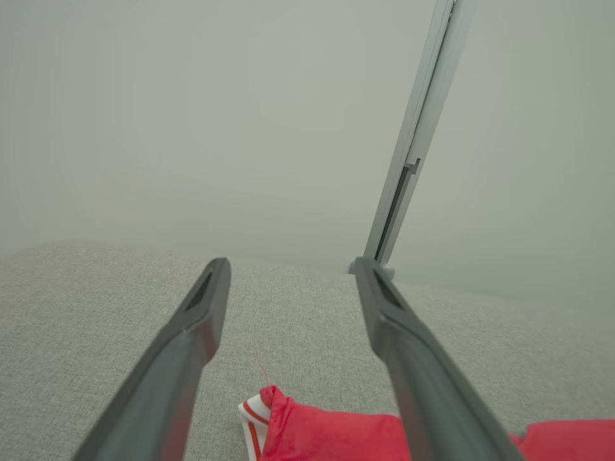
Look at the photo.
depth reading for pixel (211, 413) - 21.4 centimetres
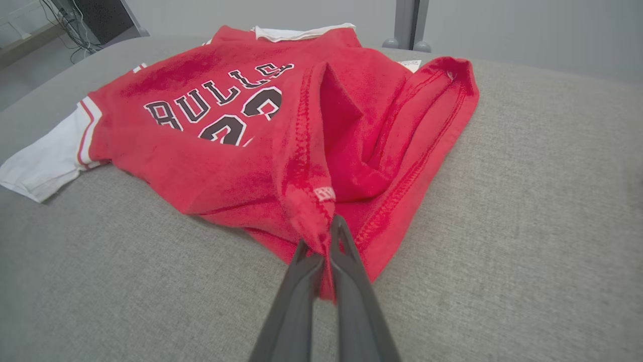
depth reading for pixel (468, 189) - 15.7 centimetres
